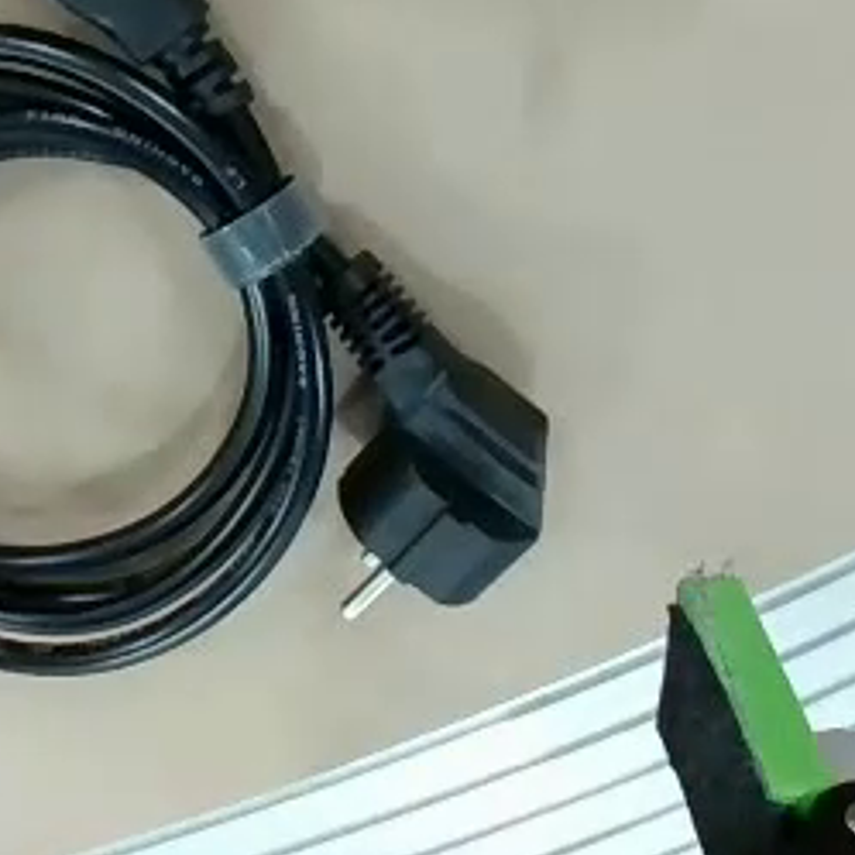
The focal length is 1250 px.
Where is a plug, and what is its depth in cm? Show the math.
Pixel: (441, 496)
Edges: (378, 435), (546, 427)
Apparent size = sqrt((546 - 378)^2 + (435 - 427)^2) = 168 px
True size: about 3.2 cm
Distance from the camera = focal length * true size / apparent size = 1250 * 3.2 / 168 = 23.8 cm
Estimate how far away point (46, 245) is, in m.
0.24
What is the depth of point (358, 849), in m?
0.50
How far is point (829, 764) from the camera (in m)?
0.10
